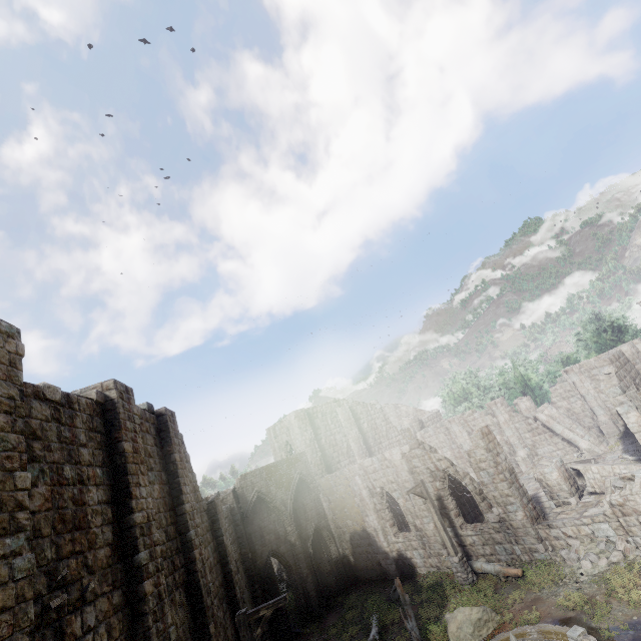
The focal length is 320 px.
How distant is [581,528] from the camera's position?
13258 mm

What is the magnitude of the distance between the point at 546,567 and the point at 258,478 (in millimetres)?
17523

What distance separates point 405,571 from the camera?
20.4 m

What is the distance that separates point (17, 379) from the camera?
251 inches

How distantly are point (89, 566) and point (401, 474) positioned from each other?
54.8ft

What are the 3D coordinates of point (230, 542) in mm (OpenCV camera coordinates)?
(-4829, 11951, 17266)

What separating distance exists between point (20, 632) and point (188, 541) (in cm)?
821

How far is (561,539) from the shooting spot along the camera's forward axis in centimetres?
1383

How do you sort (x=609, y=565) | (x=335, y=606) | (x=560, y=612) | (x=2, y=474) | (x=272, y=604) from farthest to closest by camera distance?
(x=335, y=606), (x=609, y=565), (x=560, y=612), (x=272, y=604), (x=2, y=474)

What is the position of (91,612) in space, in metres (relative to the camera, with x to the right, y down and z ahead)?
(-4.82, 6.15, 6.75)

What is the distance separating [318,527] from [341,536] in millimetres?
1957

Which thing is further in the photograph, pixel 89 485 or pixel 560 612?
pixel 560 612

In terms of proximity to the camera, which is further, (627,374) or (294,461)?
(294,461)

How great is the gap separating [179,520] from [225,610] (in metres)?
5.84

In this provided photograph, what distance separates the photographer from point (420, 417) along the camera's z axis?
4125 cm

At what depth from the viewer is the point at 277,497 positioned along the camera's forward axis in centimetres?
2384

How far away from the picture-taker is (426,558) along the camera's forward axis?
19109 mm

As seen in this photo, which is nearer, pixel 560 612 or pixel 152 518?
pixel 152 518

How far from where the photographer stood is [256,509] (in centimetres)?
2267

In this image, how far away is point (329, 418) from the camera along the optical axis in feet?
101

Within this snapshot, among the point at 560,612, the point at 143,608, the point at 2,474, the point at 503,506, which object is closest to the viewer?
the point at 2,474

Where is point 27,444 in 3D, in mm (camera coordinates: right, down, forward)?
(-6027, 2545, 6594)

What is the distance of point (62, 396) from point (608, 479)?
1958 cm
